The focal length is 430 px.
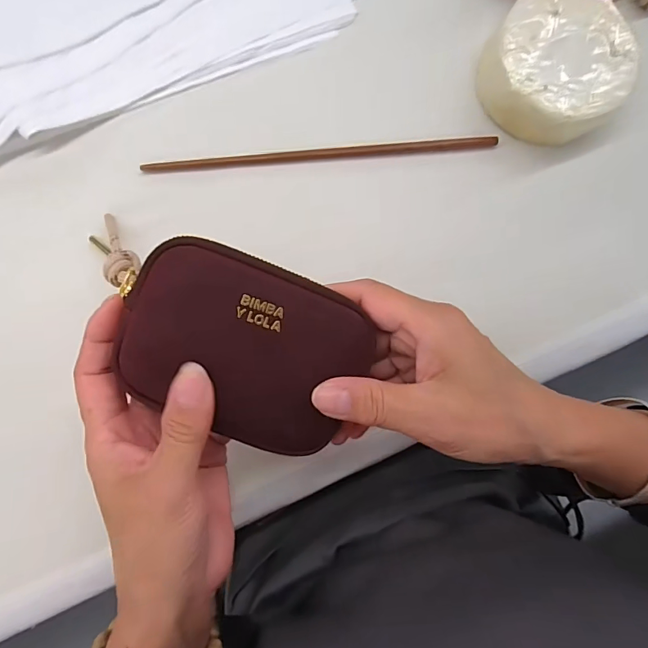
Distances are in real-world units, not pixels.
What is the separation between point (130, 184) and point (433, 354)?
0.226 m

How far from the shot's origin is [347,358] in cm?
20.5

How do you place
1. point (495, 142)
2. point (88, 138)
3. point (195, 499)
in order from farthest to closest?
point (495, 142)
point (88, 138)
point (195, 499)

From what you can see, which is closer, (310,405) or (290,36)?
(310,405)

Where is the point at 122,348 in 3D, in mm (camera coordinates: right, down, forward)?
(-93, 11, 197)

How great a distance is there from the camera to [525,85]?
28.0 cm

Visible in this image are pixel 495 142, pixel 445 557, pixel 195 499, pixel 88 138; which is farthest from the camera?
pixel 495 142

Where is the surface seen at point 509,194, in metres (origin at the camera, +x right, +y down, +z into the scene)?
(0.134, -0.094, 0.316)

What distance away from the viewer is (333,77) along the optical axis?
0.999 ft

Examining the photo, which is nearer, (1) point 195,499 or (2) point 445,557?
(1) point 195,499

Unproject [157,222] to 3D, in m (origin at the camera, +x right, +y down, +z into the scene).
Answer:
(-0.115, -0.070, 0.294)

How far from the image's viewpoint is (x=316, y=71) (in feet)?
0.990

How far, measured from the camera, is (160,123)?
0.286 m

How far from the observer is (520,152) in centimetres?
31.3

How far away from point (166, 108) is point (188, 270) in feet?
0.521

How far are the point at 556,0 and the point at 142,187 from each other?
0.300 m

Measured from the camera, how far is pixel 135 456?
0.196m

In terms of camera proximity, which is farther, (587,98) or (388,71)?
(388,71)

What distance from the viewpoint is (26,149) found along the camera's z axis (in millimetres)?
268

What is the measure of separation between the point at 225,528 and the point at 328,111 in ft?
0.905

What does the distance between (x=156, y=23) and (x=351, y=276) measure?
0.218 m

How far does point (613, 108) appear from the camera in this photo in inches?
11.09

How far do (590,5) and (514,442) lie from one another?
0.961 ft
